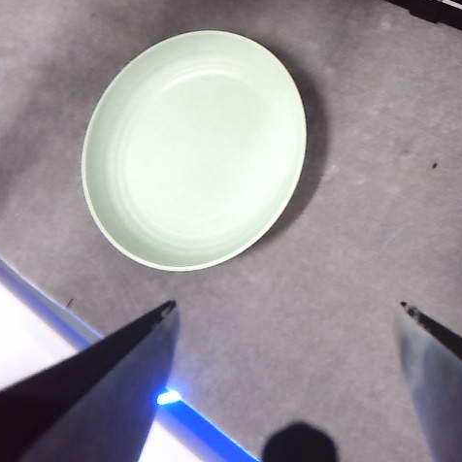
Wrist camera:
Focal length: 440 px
**Are you pointing at the pale green plate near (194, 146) closely enough that the miss is under 51 mm?**
No

**Report the distance the pale green plate lies ahead of the fingertips along the gripper's heading. Give it in mm. No need to be exact.**
Approximately 263 mm

